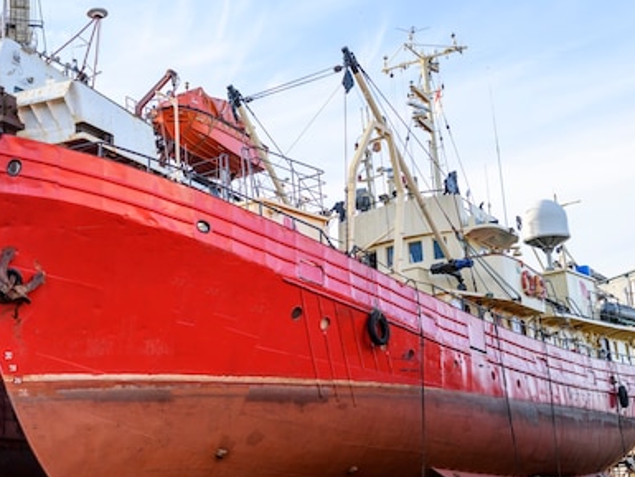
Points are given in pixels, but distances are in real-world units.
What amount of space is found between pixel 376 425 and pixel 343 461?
0.84m

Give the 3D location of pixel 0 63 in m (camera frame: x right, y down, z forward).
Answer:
(-7.47, -4.13, 21.69)

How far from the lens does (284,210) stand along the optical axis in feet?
58.1

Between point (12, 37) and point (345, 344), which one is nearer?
point (345, 344)

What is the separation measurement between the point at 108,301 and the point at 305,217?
7.22 metres

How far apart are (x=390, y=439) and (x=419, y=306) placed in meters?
2.72

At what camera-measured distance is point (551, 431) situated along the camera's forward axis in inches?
822

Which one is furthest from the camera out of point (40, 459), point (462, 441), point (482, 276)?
point (482, 276)

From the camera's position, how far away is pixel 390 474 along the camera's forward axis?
15.2m

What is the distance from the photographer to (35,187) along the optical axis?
1131 centimetres

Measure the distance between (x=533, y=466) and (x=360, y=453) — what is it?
293 inches

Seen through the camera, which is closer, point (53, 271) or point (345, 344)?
point (53, 271)

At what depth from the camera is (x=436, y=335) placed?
1672 cm

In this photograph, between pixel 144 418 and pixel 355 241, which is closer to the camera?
pixel 144 418

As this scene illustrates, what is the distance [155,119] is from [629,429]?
15.8m

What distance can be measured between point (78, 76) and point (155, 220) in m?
12.9

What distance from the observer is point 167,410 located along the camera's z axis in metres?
11.7

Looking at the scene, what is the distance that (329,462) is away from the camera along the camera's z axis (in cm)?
1369

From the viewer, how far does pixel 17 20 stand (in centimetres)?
2618

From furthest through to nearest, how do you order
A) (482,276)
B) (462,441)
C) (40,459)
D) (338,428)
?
(482,276), (462,441), (338,428), (40,459)

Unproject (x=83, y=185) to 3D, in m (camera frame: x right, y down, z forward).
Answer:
(-2.94, -0.66, 11.57)

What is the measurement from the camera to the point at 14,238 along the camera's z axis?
11261 millimetres

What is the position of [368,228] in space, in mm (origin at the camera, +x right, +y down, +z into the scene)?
(1333, -256, 24555)
